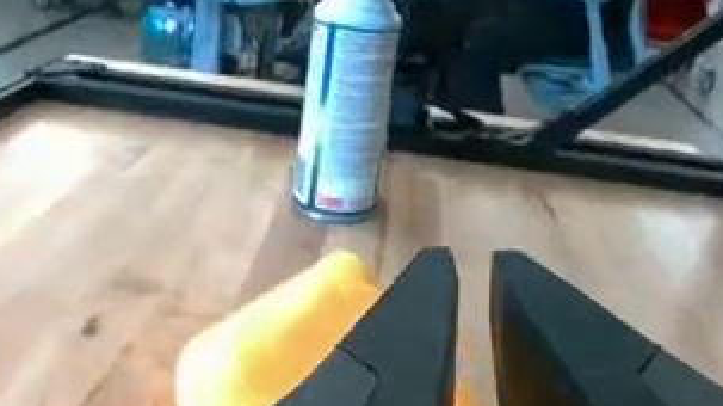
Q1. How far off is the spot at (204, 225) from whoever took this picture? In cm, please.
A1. Approx. 57.7 cm.

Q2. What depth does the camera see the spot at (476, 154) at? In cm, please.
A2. Approx. 77.7 cm.

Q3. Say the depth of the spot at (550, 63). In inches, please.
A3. Approx. 102.7 in.

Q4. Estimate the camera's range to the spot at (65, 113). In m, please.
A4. Approx. 0.767 m.

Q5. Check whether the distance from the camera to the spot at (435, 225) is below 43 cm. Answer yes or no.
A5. No.

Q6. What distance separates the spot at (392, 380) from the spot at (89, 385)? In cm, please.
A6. Approx. 36.8 cm.

